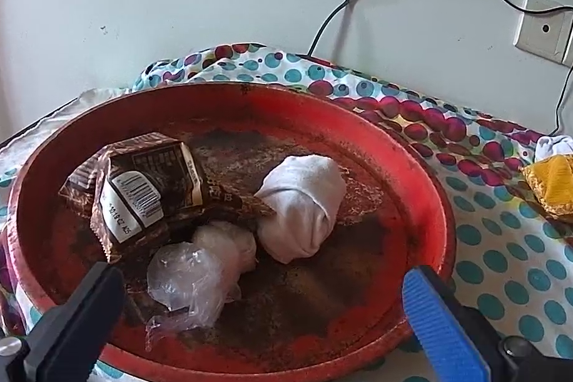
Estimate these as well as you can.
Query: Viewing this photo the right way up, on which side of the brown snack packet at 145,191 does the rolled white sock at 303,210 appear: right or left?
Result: right
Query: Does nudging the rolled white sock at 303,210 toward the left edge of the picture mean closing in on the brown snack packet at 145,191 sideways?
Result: yes
